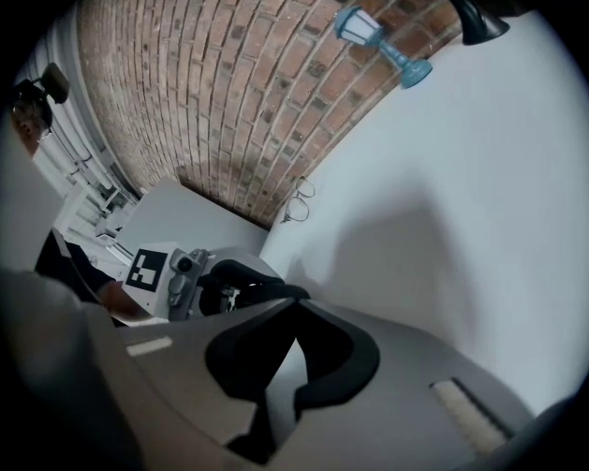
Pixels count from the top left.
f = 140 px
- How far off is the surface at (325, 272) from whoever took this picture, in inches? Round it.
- around 7 in
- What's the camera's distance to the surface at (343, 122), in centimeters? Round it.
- around 31 cm
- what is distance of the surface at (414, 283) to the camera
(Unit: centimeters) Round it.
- around 7 cm
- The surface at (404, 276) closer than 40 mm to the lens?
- no
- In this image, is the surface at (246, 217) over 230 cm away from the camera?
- no
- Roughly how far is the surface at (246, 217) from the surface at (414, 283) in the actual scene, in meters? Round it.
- around 1.02 m
